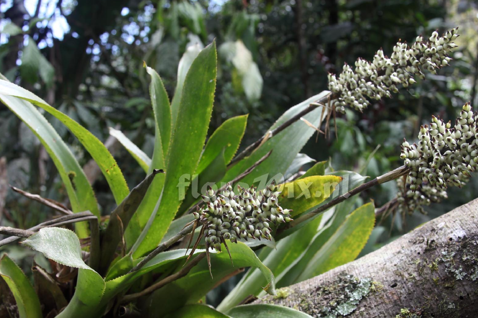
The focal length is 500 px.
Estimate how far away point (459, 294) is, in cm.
61.4
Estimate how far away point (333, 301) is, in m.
0.673
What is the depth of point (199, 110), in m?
0.725
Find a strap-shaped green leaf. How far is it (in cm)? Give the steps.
Position in the image: (185, 142)
Opposite edges: (143, 254), (213, 43)
Apparent size = √((213 - 143)² + (254 - 43)²) = 222 px
Physical size ≈ 32.0 cm
Depth = focal length · physical size / apparent size = 500 · 32.0 / 222 = 72.1 cm
